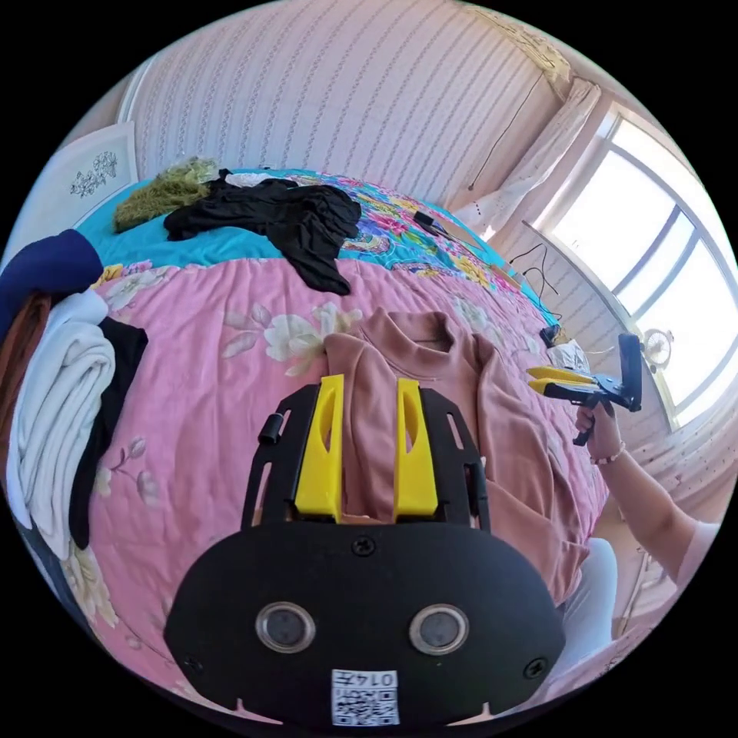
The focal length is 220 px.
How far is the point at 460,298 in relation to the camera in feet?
1.73

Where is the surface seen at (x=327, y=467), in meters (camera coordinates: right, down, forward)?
(-0.016, 0.032, 0.072)

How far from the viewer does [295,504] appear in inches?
2.38

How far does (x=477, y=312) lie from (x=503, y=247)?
163.8 centimetres

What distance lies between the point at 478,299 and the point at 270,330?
1.891 ft

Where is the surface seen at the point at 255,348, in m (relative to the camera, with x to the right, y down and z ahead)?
(-0.151, -0.038, 0.257)

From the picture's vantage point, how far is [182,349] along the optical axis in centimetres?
21.6

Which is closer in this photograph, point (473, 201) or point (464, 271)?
point (464, 271)

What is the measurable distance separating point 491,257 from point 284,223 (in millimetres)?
1138

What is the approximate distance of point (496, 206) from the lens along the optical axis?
1253 mm

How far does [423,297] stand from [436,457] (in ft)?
1.47

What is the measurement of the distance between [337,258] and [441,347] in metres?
0.30

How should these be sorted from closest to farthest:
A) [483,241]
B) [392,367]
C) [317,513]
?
1. [317,513]
2. [392,367]
3. [483,241]

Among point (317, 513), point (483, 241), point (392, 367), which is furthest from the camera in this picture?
point (483, 241)

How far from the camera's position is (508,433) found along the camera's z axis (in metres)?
0.31

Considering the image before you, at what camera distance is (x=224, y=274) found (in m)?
0.31

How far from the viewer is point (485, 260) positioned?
94.3cm

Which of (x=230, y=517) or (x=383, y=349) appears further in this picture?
(x=383, y=349)

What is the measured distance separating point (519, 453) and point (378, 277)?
0.44 metres

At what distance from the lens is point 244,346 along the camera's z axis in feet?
0.83

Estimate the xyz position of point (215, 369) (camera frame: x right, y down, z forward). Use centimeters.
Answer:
(-18.9, -1.0, 22.3)

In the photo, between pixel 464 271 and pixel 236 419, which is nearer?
pixel 236 419

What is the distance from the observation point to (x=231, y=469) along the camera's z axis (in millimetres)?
178
